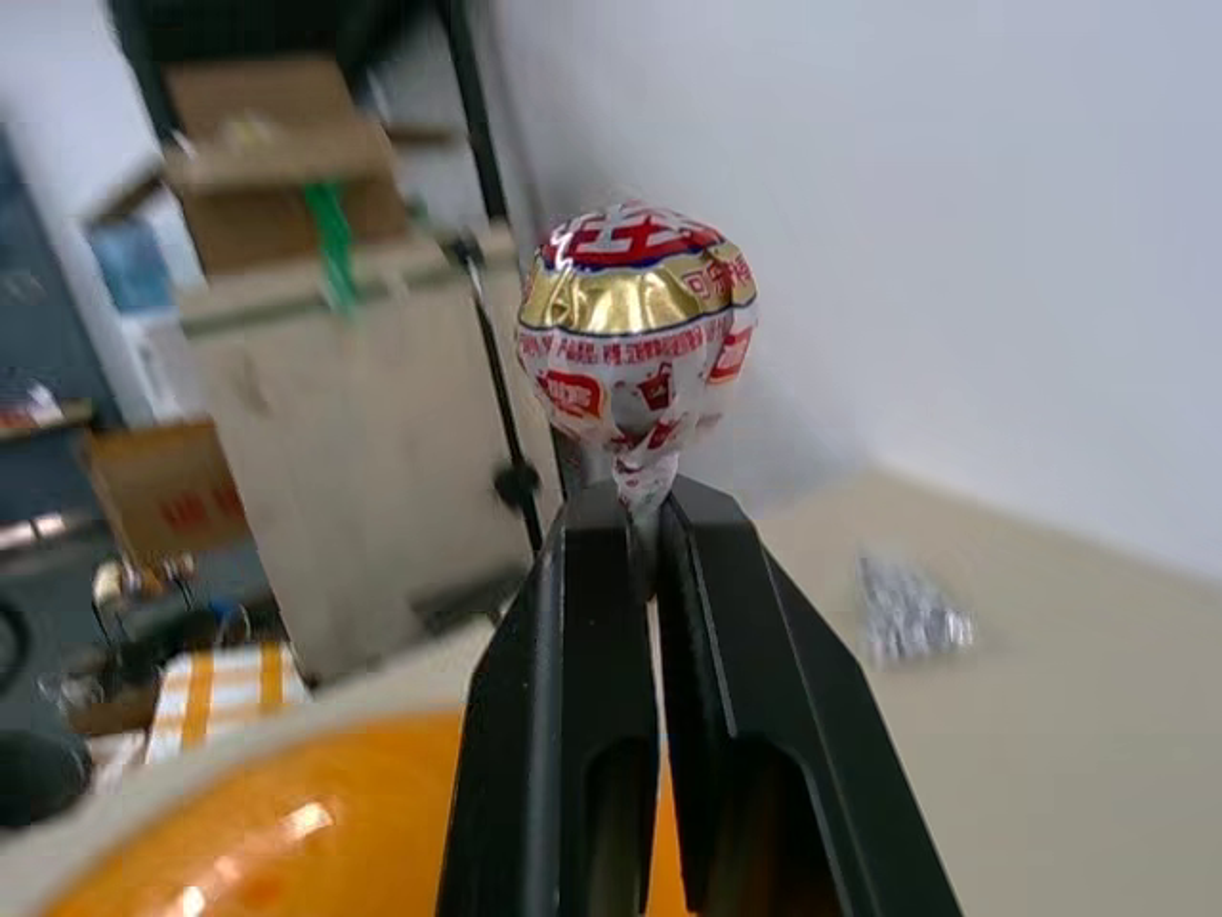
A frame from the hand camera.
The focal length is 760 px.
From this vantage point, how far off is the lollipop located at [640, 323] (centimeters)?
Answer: About 7.4 centimeters.
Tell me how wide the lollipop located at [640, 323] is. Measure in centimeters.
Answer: About 2.6 centimeters.
